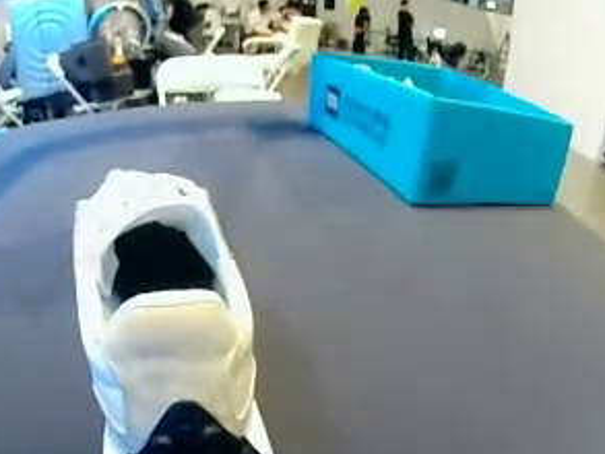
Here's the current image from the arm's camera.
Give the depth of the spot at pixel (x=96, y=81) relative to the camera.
~2395 millimeters.
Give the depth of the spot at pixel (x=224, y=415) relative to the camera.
~163 millimeters.
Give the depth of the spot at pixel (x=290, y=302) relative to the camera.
~347 millimeters.
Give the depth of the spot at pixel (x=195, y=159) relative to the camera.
~614 millimeters.
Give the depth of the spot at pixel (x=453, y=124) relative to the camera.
~501 millimeters.
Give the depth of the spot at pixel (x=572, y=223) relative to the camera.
~589 millimeters.
